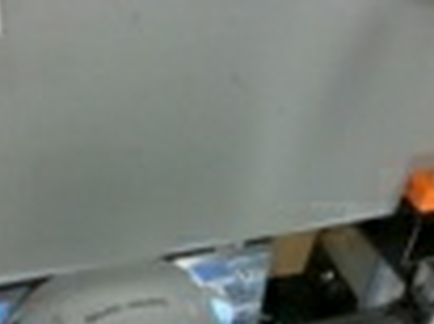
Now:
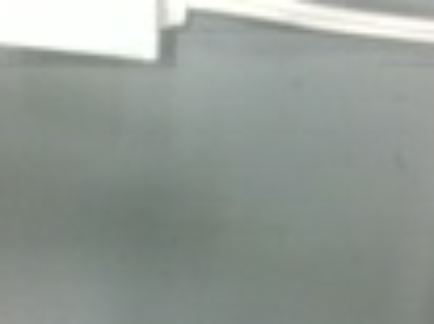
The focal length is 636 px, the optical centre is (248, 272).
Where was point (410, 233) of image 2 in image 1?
[247, 138]
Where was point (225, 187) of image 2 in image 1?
[74, 121]
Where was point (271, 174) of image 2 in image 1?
[116, 104]
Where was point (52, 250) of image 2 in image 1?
out of view
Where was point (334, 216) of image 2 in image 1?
[180, 133]
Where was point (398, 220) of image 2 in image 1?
[235, 129]
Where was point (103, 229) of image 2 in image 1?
out of view
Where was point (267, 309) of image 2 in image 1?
[130, 220]
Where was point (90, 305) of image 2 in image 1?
out of view
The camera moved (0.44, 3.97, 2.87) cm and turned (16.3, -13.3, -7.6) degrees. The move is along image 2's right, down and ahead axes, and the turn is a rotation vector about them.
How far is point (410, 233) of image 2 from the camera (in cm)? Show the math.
Same point in image 1: (247, 138)
Lens distortion: small
Corrected for the turn = (247, 138) rotated by (-16.3, 13.3, 7.6) degrees = (402, 331)
Shift in y = 331 − 233 = 98 px
Pixels from centre = 331 − 272 = 59 px
Depth = (focal length × move down − pixels from centre × move ahead) ÷ shift = (636 × 3.97 − 59 × 2.87) ÷ 98 = (2524.92 − 169.33) ÷ 98 = 2355.59 ÷ 98 = 24.0 cm
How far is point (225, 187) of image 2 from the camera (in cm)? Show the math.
Same point in image 1: (74, 121)
Lens distortion: small
Corrected for the turn = (74, 121) rotated by (-16.3, 13.3, 7.6) degrees = (237, 296)
Shift in y = 296 − 187 = 109 px
Pixels from centre = 296 − 272 = 24 px
Depth = (focal length × move down − pixels from centre × move ahead) ÷ shift = (636 × 3.97 − 24 × 2.87) ÷ 109 = (2524.92 − 68.88) ÷ 109 = 2456.04 ÷ 109 = 22.5 cm
